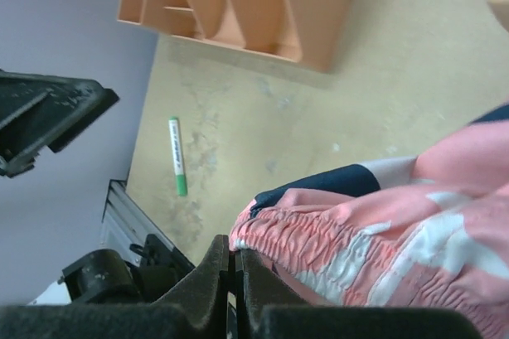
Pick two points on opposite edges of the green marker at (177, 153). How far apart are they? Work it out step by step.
True size ~ 12.1 cm
Edge pixels: (173, 118), (183, 196)
Size in the image = sqrt((183 - 173)**2 + (196 - 118)**2) = 79 px
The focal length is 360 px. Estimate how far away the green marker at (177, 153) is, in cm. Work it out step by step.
Depth = focal length * true size / size in the image = 360 * 12.1 / 79 = 55.1 cm
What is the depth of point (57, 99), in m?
0.23
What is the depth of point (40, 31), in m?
0.54
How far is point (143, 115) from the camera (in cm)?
63.5
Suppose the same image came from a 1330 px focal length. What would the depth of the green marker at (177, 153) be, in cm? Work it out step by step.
Depth = focal length * true size / size in the image = 1330 * 12.1 / 79 = 203.7 cm
